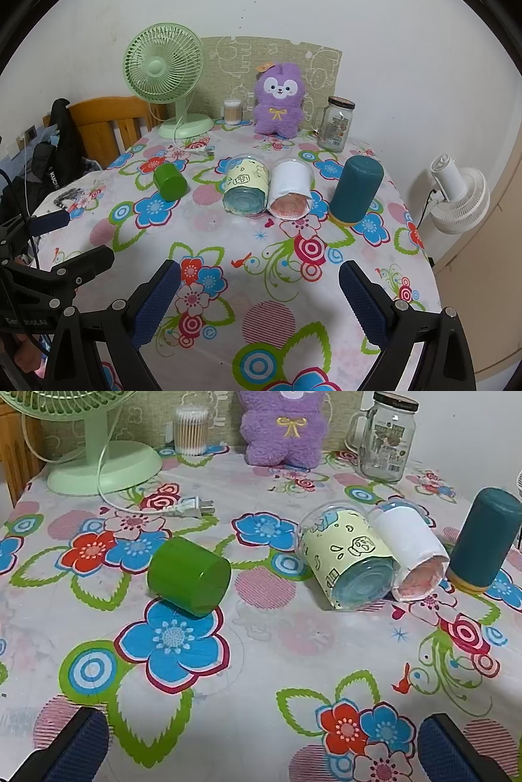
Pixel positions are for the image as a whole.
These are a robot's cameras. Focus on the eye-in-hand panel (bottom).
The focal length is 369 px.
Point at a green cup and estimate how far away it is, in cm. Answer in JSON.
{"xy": [190, 576], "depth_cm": 26.2}
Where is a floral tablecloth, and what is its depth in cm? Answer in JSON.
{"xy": [259, 666], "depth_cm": 26.1}
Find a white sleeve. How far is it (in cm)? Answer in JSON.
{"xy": [412, 552], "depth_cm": 29.6}
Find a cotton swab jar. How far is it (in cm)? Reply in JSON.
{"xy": [191, 430], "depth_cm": 52.1}
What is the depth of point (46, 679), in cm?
22.9
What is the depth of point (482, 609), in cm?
33.4
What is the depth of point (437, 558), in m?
0.304
